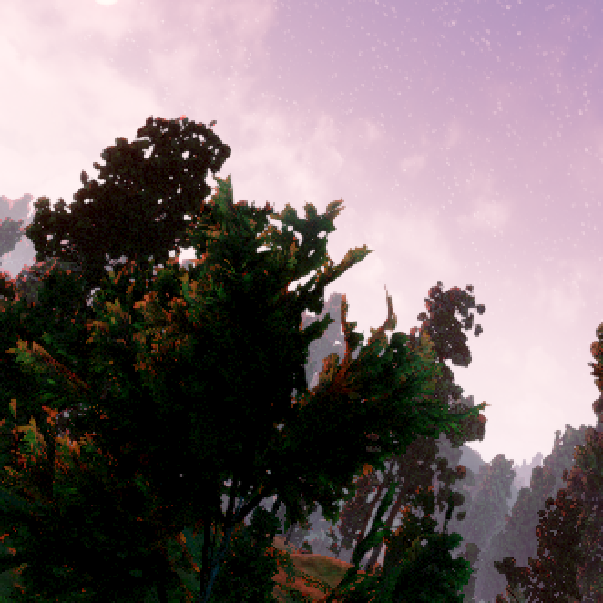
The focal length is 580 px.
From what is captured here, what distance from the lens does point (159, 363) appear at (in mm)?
1927

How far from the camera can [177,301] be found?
1898mm

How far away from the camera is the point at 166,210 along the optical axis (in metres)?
42.9

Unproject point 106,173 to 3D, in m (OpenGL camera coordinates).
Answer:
(-13.02, 9.14, -40.65)

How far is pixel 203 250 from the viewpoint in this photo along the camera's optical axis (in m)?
18.0

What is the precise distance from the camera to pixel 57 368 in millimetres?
1925

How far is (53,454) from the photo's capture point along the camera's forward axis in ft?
7.15

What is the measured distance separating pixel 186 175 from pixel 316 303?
41.3 meters

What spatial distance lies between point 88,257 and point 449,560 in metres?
37.2

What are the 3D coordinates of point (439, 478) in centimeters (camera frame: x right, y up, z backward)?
(1786, -2113, -7576)

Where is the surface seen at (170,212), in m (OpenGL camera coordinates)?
(-9.22, 6.94, -43.07)

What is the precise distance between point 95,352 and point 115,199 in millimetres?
40034

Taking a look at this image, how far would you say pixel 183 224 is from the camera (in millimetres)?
41548

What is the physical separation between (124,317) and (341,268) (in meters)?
0.73

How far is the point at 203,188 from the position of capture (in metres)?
42.3

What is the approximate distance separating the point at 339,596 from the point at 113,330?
1.21m

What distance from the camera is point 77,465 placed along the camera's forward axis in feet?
7.73
